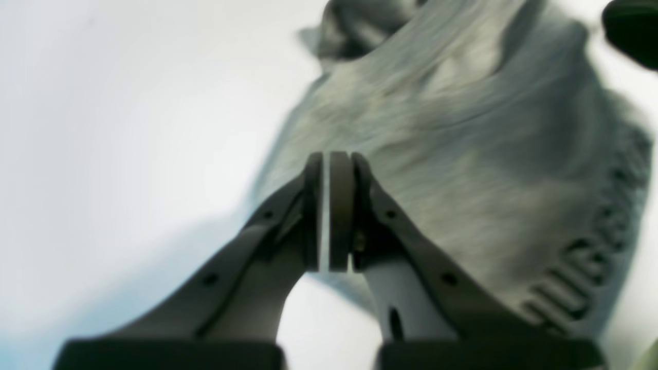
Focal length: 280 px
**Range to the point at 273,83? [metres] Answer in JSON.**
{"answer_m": 0.195}

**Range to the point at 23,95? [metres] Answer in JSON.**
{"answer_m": 0.168}

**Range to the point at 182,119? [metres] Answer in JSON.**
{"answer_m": 0.181}

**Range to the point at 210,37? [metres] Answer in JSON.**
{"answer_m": 0.192}

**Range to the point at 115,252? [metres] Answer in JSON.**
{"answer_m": 0.162}

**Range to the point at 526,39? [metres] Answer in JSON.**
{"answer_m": 0.229}

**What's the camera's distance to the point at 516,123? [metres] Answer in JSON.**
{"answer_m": 0.219}

